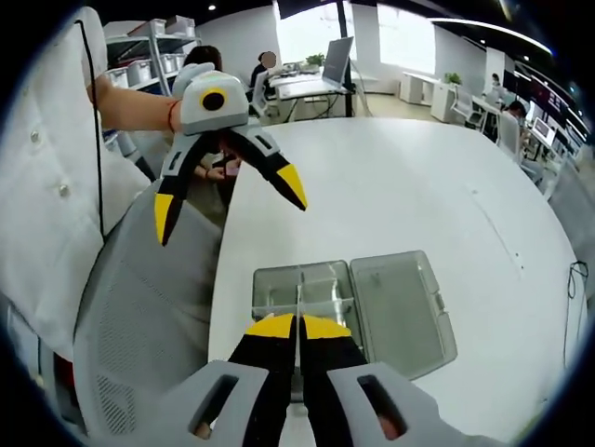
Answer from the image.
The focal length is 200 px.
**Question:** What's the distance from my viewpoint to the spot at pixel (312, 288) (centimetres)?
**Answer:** about 24.8 centimeters

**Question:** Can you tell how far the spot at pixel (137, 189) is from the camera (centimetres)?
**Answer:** about 21.9 centimeters

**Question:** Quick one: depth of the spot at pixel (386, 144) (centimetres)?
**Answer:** about 50.0 centimeters

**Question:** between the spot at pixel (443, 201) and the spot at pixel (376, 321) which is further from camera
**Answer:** the spot at pixel (443, 201)

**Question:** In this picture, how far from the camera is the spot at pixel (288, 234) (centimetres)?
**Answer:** about 32.5 centimeters

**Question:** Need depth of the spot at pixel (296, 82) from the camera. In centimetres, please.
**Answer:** about 160.7 centimeters

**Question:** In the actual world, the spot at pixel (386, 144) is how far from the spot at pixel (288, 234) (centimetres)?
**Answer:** about 41.2 centimeters

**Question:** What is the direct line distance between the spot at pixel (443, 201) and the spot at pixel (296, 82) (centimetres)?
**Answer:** about 193.8 centimeters

